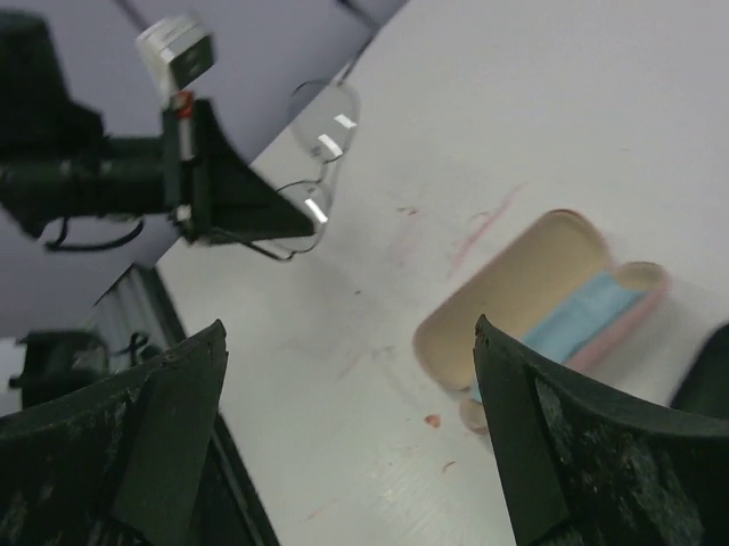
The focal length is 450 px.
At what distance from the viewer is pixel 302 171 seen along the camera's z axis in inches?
23.17

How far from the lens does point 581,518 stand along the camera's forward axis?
0.076m

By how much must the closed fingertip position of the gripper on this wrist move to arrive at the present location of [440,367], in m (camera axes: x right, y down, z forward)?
(0.060, 0.050, 0.186)

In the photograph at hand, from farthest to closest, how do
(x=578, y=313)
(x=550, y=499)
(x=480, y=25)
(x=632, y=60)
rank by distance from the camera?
(x=480, y=25) → (x=632, y=60) → (x=578, y=313) → (x=550, y=499)

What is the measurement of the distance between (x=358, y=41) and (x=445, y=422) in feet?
2.064

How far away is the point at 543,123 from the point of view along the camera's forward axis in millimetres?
422

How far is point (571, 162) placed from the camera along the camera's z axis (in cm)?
38.6

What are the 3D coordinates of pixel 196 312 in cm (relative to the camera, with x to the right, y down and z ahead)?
(-21.4, 4.6, 55.9)

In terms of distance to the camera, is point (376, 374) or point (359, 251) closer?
point (376, 374)

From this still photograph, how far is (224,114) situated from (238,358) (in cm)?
38.6

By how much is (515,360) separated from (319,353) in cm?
33.3

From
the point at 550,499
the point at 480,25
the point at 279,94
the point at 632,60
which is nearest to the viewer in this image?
the point at 550,499

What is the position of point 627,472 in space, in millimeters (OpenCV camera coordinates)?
(36, 28, 62)

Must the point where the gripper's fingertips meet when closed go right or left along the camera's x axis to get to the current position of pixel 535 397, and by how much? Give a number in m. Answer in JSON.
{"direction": "right", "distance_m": 0.042}

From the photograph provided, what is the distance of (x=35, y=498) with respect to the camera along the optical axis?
0.063 m

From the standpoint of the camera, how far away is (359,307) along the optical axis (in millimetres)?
429

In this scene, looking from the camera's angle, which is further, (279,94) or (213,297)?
(279,94)

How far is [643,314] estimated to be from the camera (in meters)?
0.261

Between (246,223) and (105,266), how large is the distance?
1.538 ft

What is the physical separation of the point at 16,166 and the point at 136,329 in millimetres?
369

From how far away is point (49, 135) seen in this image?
0.276 m

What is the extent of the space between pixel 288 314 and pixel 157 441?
376mm

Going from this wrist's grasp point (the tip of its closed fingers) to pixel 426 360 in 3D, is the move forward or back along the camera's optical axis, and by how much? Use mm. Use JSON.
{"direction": "forward", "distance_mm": 184}

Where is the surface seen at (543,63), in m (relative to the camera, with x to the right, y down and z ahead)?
(0.183, -0.220, 0.459)

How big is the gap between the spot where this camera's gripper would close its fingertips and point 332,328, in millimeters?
288

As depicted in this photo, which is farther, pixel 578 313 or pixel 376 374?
pixel 376 374

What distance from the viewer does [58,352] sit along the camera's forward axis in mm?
409
